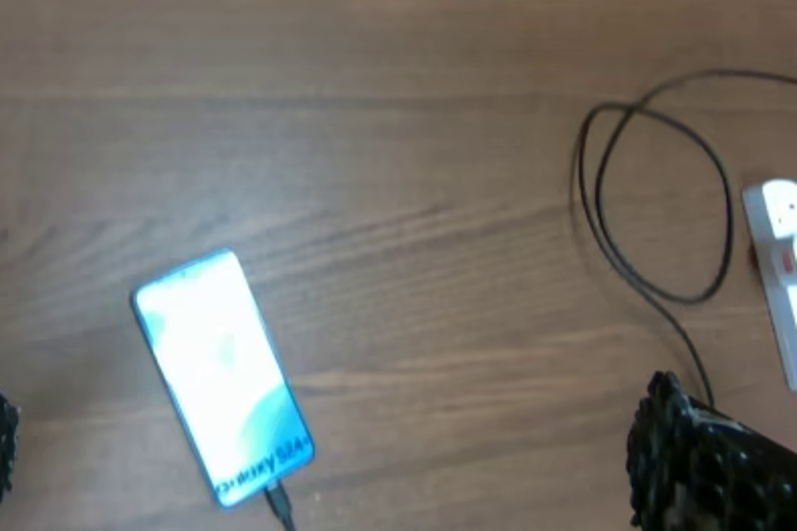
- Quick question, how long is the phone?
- It comes to about 6.2 inches.
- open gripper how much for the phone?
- Around 2.9 inches across.
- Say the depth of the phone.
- Close to 17.8 inches.
